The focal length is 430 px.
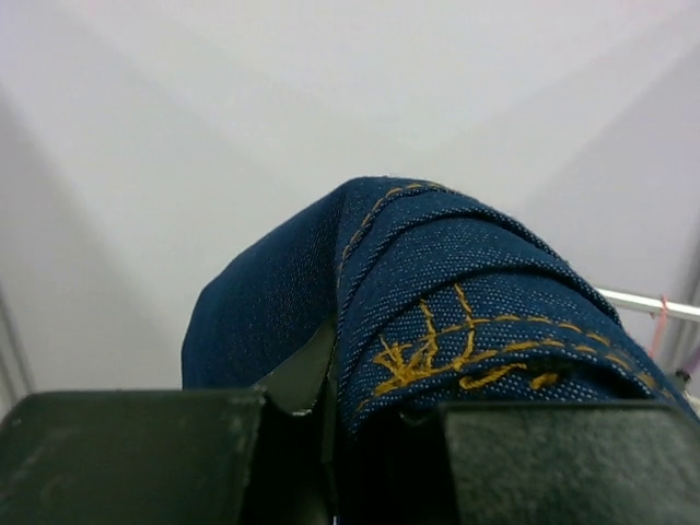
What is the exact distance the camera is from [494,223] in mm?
91

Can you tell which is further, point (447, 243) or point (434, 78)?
point (434, 78)

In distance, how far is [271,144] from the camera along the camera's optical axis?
0.586 metres

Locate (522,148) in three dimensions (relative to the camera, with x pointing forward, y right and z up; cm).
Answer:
(66.9, 26.2, 18.1)

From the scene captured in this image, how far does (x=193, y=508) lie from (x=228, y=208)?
605 mm

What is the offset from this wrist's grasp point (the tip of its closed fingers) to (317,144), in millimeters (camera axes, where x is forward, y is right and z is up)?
(450, -54, 185)

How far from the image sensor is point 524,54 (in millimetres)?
618

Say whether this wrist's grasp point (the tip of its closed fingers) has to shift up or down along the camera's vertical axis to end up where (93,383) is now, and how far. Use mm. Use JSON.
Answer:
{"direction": "down", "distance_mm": 167}

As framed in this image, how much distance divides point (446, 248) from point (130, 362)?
696 mm

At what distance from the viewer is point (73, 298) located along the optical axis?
1.977ft

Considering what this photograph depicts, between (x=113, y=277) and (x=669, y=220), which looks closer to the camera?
(x=113, y=277)

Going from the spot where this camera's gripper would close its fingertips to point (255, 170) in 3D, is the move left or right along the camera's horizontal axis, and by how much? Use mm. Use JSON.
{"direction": "left", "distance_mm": 140}

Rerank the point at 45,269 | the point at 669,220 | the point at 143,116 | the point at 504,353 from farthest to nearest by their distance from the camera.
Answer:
the point at 669,220
the point at 45,269
the point at 143,116
the point at 504,353

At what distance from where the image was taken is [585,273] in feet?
2.556

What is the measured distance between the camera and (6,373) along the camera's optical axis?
59.0 centimetres

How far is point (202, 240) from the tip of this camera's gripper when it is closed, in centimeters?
51.4

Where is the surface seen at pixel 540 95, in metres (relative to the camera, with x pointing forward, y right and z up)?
(0.646, 0.282, 0.255)

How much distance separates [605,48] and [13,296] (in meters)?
0.931

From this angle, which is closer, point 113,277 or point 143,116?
point 143,116

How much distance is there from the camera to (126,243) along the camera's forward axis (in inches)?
23.26

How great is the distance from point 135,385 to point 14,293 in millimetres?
213

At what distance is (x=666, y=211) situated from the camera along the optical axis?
0.769 metres

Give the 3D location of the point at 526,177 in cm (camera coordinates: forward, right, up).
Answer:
(68.8, 27.6, 13.8)

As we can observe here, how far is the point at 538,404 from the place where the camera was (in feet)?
0.110

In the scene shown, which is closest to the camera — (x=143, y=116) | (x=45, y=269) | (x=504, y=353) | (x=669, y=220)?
(x=504, y=353)

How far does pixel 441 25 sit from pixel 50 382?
0.769 m
